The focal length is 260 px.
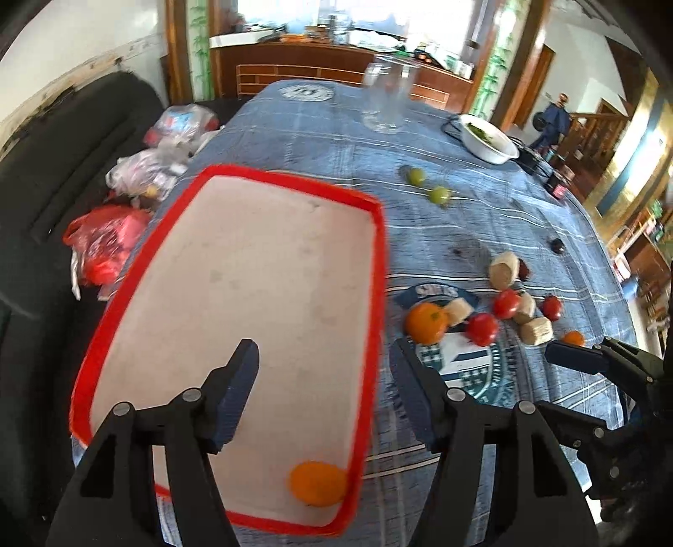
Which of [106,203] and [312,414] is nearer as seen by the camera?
[312,414]

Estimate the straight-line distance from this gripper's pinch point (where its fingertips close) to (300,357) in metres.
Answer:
0.07

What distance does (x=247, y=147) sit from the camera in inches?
12.93

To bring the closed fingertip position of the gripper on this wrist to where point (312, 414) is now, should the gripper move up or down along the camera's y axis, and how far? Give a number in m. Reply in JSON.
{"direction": "down", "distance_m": 0.063}

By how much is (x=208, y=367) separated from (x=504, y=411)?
0.600ft

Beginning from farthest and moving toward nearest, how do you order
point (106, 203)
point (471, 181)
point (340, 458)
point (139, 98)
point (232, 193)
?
point (139, 98) → point (106, 203) → point (471, 181) → point (232, 193) → point (340, 458)

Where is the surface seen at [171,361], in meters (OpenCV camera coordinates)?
(-0.117, 0.065, 0.166)

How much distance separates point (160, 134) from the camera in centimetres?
70.3

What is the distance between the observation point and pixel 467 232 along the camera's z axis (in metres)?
0.28

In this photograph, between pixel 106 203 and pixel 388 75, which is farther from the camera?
pixel 106 203

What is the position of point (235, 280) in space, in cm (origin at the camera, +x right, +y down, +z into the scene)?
(-7.6, 0.3, 21.5)

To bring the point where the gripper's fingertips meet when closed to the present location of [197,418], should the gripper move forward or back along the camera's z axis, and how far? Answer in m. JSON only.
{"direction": "back", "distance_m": 0.066}

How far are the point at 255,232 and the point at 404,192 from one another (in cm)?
20.2

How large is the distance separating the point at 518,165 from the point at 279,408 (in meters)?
0.72

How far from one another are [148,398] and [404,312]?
22.5 cm

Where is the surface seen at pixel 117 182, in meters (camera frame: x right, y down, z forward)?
(-0.643, -0.292, 0.576)

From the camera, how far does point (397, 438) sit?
6.41 inches

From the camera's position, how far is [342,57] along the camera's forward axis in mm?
800

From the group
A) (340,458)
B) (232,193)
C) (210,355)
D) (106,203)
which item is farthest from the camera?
(106,203)

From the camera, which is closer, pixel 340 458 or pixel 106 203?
pixel 340 458

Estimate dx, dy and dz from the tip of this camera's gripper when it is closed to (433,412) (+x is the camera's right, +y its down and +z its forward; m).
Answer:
(0.034, 0.007, -0.064)

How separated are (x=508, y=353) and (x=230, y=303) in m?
0.27

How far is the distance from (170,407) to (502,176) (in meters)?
0.53

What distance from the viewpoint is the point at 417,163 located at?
1.111 ft

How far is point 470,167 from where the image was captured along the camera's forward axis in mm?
405

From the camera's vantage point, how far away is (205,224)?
24.2 centimetres

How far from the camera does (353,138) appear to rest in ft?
1.30
